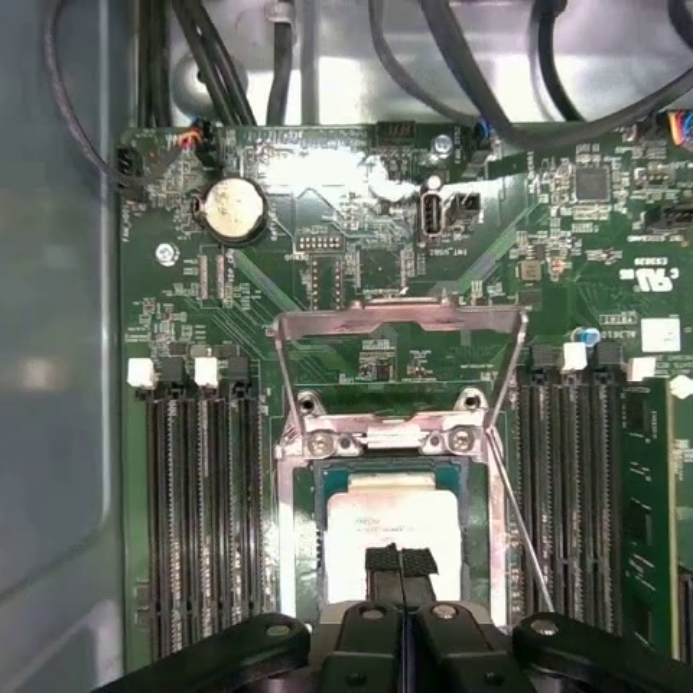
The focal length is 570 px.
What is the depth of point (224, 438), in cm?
19.2
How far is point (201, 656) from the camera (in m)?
0.094
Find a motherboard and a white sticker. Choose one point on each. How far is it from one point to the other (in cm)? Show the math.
Motherboard: at (383, 316), depth ≈ 19.3 cm
White sticker: at (661, 338), depth ≈ 19.7 cm
Gap in the image plane ≈ 9.7 cm
Depth gap = 19.7 - 19.3 = 0.4 cm
Total distance = √(gap in the image plane² + depth gap²) = √(9.7² + 0.4²) = 9.7 cm
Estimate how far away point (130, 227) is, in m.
0.195
